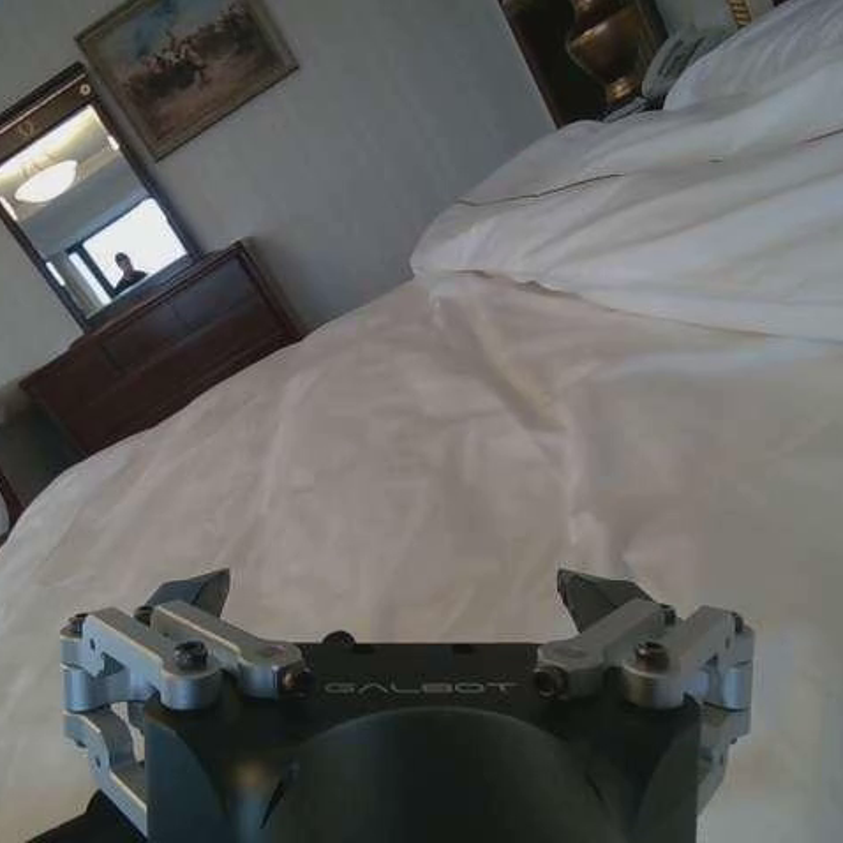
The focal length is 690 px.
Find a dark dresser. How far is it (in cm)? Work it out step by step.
Location: (219, 314)
Edge pixels: (53, 421), (271, 284)
Apparent size = sqrt((271 - 53)^2 + (421 - 284)^2) = 257 px
Actual size: about 115.7 cm
Distance = focal length * actual size / apparent size = 690 * 115.7 / 257 = 310.6 cm
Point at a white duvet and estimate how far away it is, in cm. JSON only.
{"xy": [392, 480], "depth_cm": 59.9}
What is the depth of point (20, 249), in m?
3.30
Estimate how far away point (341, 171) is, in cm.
332.0
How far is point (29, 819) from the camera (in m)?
0.46
